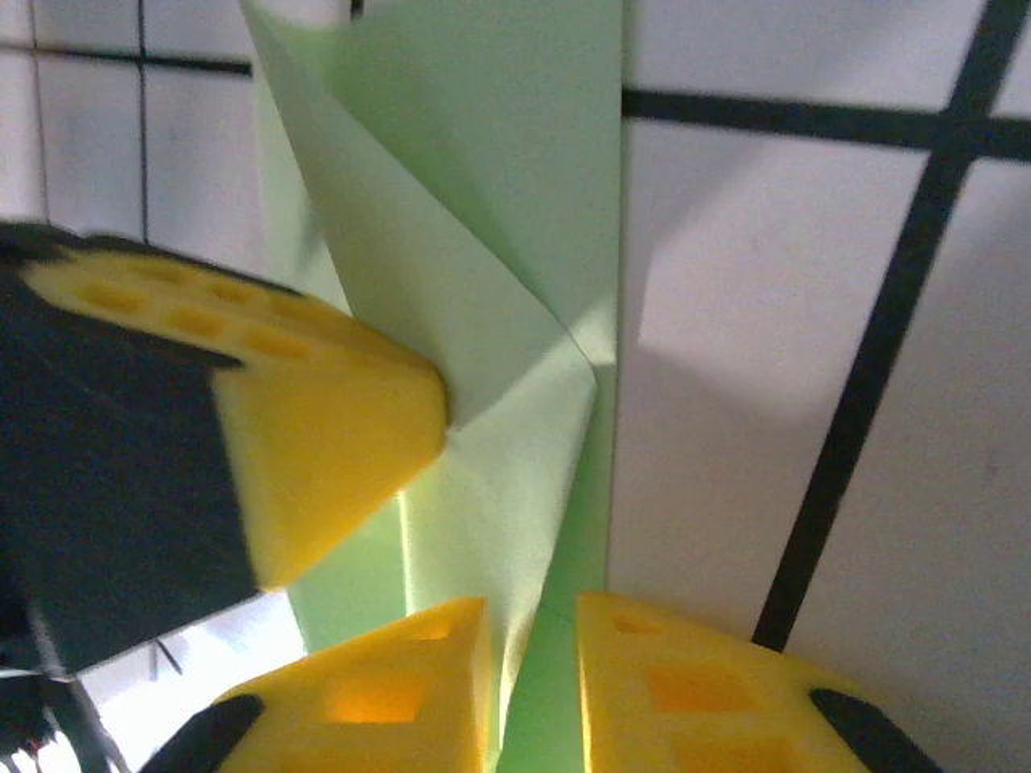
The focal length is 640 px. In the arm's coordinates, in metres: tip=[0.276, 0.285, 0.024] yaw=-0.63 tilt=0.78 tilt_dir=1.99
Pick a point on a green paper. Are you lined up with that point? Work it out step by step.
Green paper: at (448, 128)
Where the gripper would land if lowered vertically: (577, 601)
Offset right in the image ~ -0.022 m
Offset up in the image ~ 0.077 m
Image right, in the arm's axes = (cos(yaw), sin(yaw)) = (cos(-0.63), sin(-0.63)) = (0.808, -0.589)
Image up, in the arm's axes = (-sin(yaw), cos(yaw)) = (0.589, 0.808)
Move = offset right * image right + offset up * image up = -0.022 * (0.808, -0.589) + 0.077 * (0.589, 0.808) = (0.028, 0.075) m
Goal = tip + move = (0.276, 0.285) + (0.028, 0.075) = (0.304, 0.360) m
Length of the move = sqrt(0.028**2 + 0.075**2) = 0.080 m
Lined up (within 0.02 m)? 0.080 >= 0.02, so no
